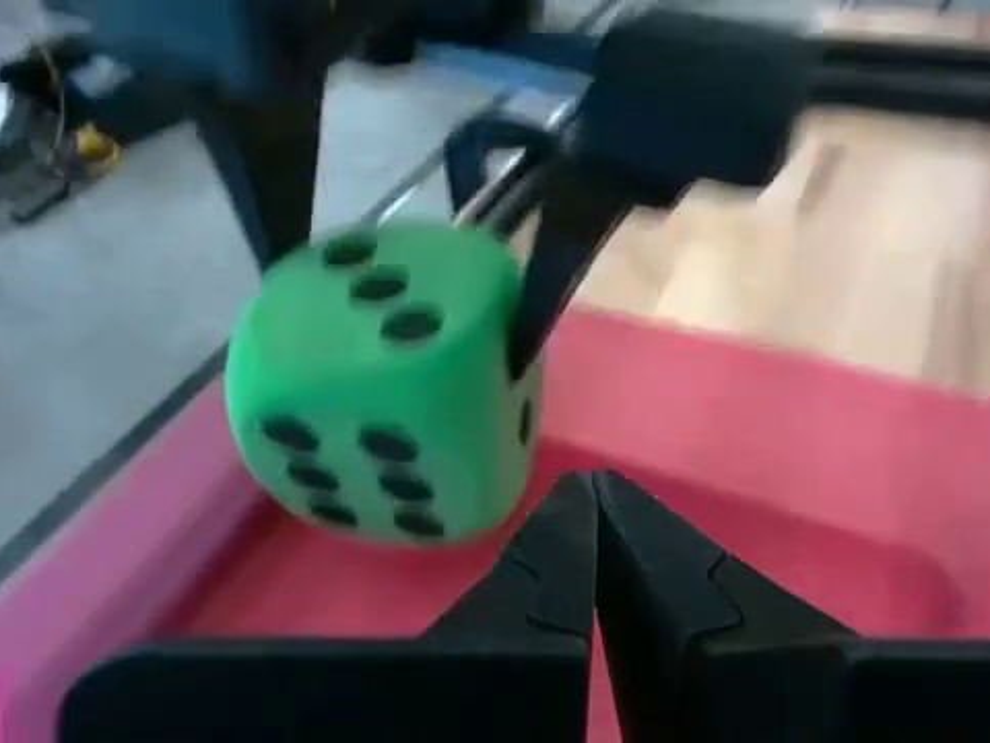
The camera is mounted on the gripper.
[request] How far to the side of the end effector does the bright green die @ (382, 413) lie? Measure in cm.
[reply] Left: 4.7cm
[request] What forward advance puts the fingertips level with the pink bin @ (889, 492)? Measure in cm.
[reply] 11.5cm
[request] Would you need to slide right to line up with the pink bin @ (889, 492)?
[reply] Yes
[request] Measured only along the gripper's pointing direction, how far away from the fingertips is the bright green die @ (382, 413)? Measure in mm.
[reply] 57mm
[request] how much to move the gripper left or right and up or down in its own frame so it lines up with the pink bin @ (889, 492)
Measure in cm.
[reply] Right: 11.8cm; down: 6.5cm
